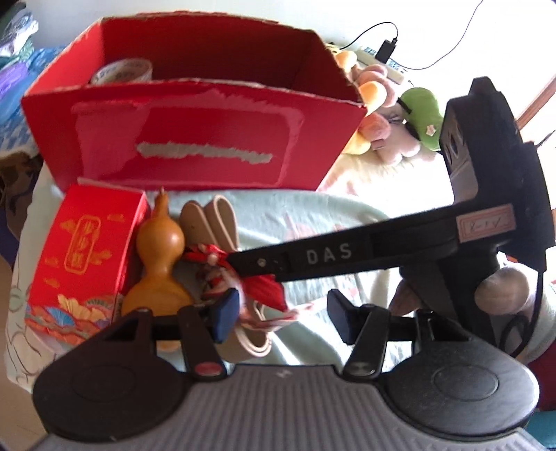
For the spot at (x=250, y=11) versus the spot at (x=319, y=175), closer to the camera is the spot at (x=319, y=175).
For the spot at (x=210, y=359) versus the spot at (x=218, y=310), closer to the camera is the spot at (x=210, y=359).
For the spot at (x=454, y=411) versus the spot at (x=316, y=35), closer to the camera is the spot at (x=454, y=411).
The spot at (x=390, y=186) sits 33.5 cm from the camera.
